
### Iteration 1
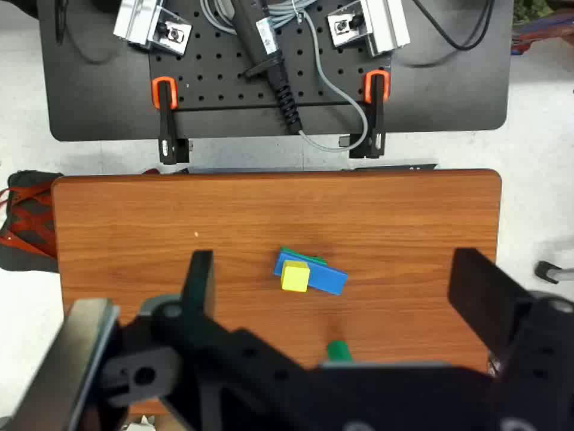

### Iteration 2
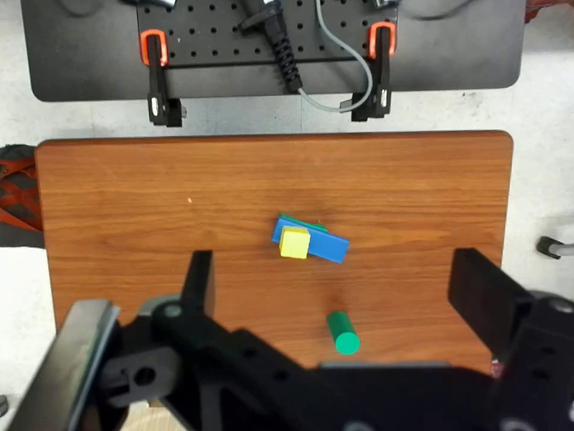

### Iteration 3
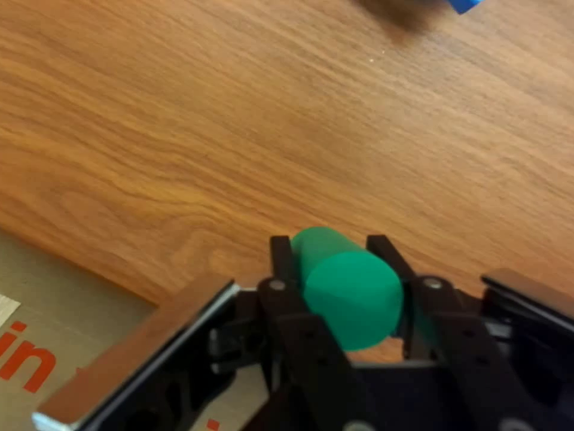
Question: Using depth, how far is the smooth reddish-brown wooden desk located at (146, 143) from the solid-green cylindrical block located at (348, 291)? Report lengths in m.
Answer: 0.16 metres

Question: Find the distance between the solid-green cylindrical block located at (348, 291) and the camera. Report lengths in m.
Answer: 0.13 metres

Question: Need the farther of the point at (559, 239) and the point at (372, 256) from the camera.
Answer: the point at (559, 239)

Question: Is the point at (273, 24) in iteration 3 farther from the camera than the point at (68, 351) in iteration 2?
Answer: yes

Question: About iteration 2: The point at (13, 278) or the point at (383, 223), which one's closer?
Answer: the point at (383, 223)

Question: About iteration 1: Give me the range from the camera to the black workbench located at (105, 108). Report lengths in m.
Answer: 0.56 metres

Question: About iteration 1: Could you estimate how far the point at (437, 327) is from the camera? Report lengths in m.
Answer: 0.64 metres

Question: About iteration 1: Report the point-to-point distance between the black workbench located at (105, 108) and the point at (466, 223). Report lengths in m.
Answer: 0.50 metres

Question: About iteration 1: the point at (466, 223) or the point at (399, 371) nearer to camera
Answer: the point at (399, 371)

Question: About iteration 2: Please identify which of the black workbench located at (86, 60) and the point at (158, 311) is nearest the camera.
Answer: the point at (158, 311)

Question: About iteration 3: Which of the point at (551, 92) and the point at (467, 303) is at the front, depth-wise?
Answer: the point at (467, 303)

